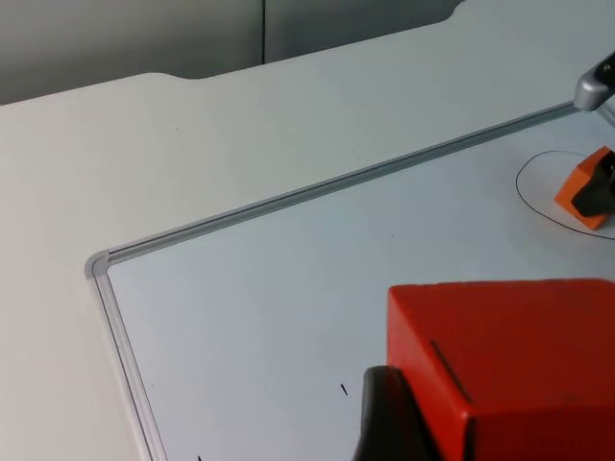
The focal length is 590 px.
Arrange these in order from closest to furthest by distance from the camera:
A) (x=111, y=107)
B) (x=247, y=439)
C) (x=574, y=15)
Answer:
(x=247, y=439) < (x=111, y=107) < (x=574, y=15)

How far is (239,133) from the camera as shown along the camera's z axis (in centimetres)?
64.0

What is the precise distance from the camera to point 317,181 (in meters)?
0.608

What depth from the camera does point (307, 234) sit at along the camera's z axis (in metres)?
0.566

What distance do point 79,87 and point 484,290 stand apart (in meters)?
0.700

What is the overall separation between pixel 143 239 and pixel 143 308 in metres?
0.073

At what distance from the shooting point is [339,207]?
58.8 centimetres

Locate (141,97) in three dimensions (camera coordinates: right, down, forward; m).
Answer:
(-0.188, -0.159, 0.659)

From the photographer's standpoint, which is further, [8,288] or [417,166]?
[417,166]

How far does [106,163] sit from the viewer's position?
600 millimetres

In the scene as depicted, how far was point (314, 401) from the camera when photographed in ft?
1.550

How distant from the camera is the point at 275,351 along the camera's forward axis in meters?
0.495

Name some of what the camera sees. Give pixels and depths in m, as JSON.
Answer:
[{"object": "red cube", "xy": [509, 370], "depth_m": 0.090}]

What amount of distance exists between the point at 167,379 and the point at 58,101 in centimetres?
35.1

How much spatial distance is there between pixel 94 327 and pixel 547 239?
0.430m

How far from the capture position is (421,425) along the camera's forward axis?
0.094m

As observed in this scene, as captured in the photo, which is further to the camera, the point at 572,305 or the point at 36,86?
the point at 36,86

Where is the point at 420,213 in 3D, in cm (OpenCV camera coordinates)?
(11.0, -2.7, 59.1)
